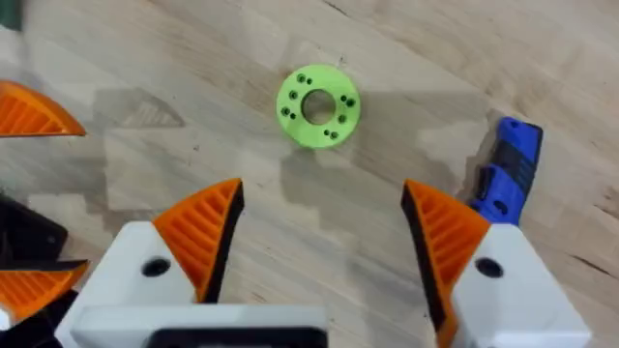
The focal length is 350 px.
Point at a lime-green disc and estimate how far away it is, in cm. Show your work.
Pixel: (314, 77)
Opposite edges: (276, 106), (360, 106)
Apparent size = 360 - 276 = 84 px
True size: about 9.0 cm
Distance from the camera = focal length * true size / apparent size = 350 * 9.0 / 84 = 37.5 cm
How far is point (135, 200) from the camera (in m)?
0.426
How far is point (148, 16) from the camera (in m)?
0.387
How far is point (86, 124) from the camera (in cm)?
41.2
